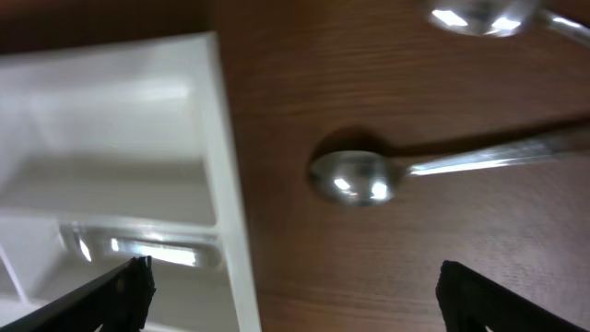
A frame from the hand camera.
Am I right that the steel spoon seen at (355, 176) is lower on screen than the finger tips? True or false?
False.
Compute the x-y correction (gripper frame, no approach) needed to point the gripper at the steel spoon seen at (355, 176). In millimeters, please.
Right: 43 mm; down: 22 mm.
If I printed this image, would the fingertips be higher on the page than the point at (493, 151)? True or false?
False.
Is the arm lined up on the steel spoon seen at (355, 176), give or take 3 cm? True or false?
False.
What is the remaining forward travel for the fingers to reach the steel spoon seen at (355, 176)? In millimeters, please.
Roughly 113 mm.
